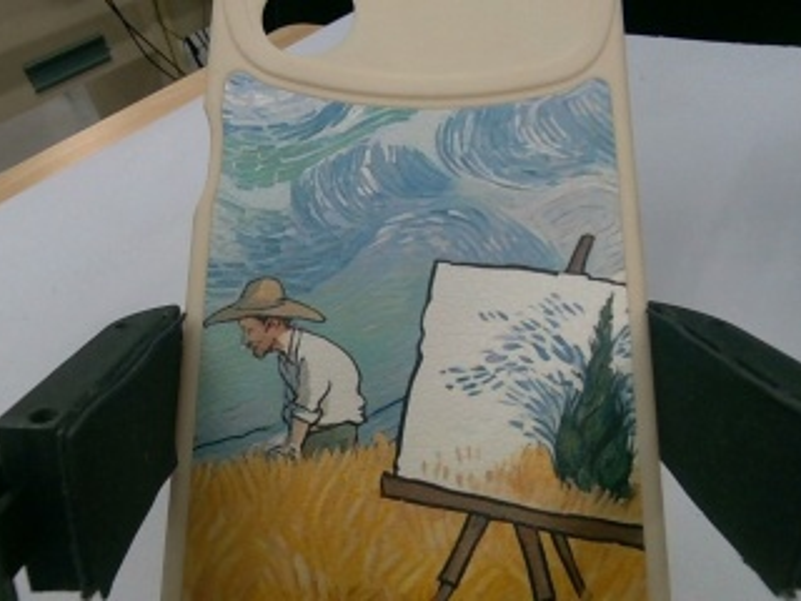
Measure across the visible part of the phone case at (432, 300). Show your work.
Physical size ≈ 7.1 cm
Endpoints: (188, 300), (644, 300)
Size in the image = 644 - 188 = 456 px
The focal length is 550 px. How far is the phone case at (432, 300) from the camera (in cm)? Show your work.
Distance from the camera = focal length · physical size / size in the image = 550 · 7.1 / 456 = 8.6 cm
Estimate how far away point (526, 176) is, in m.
0.087
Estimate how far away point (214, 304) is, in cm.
8.5
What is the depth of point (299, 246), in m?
0.085
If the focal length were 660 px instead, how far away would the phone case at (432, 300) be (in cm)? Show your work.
Distance from the camera = focal length · physical size / size in the image = 660 · 7.1 / 456 = 10.3 cm
